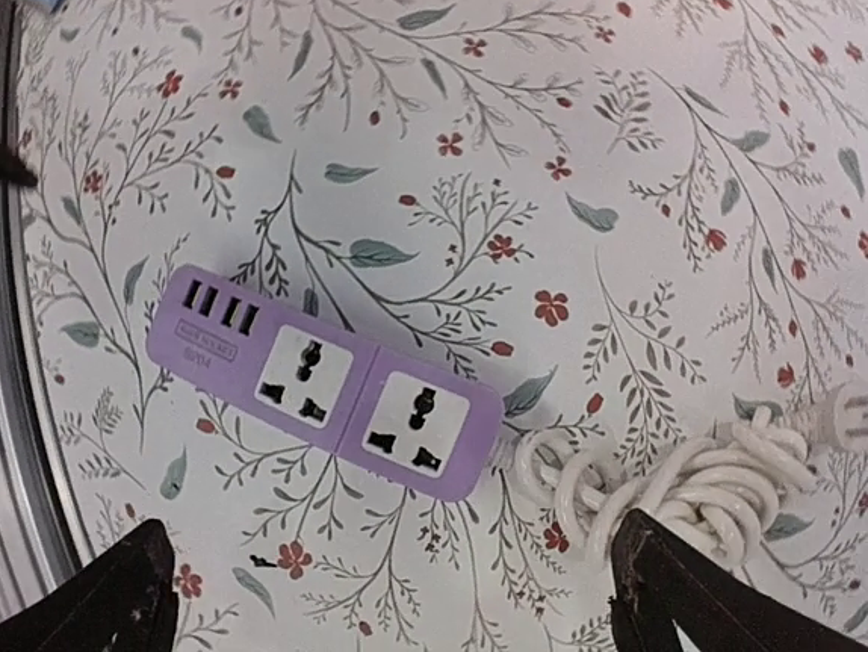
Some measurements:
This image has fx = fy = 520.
The sideways direction that takes the gripper toward the white universal socket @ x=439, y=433 is right.
To reach the white universal socket, the plug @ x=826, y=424 would have to move horizontally in the image, toward the left.
